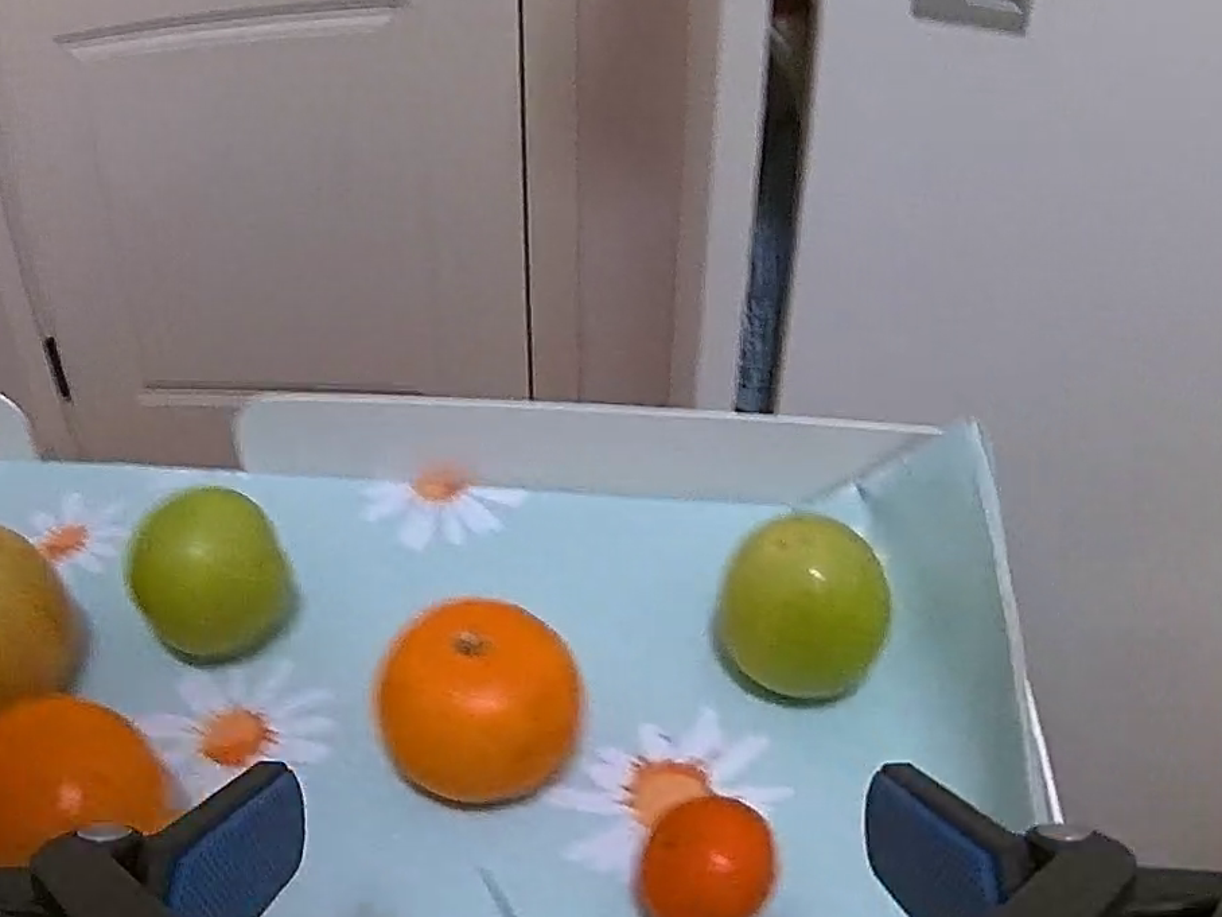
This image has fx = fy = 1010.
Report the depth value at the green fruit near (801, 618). roughly 28.1 cm
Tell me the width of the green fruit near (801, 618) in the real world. roughly 5.1 cm
